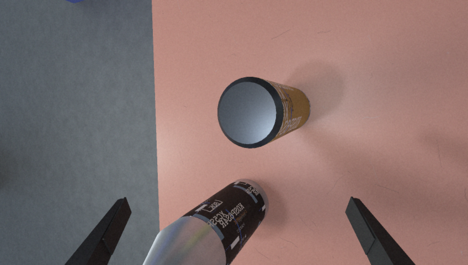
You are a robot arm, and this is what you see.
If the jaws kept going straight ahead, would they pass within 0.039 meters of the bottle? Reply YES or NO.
NO

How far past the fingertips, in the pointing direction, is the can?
approx. 0.067 meters

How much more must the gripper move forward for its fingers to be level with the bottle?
approx. 0.051 meters

